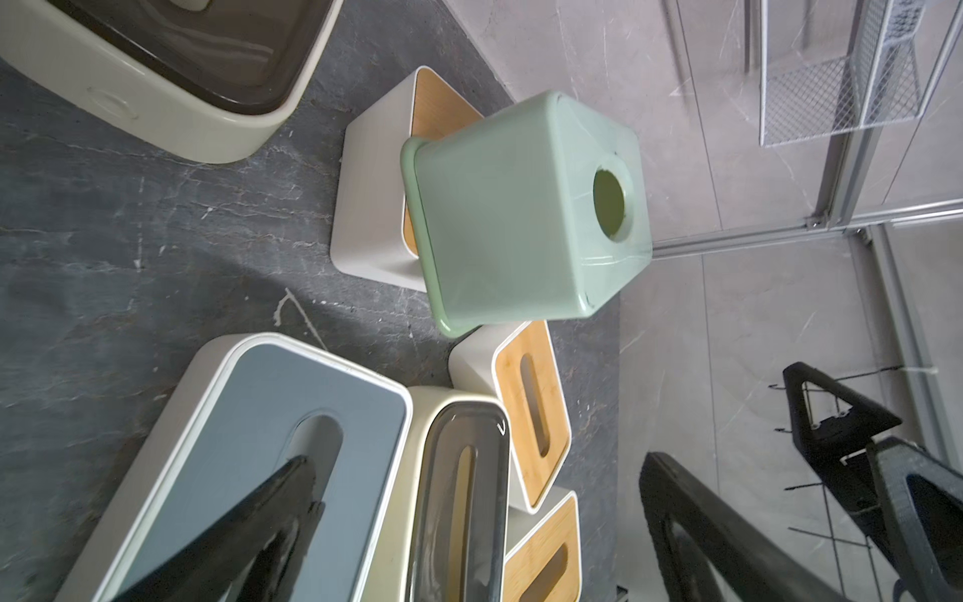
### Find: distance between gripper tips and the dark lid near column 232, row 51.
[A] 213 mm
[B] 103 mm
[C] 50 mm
[A]

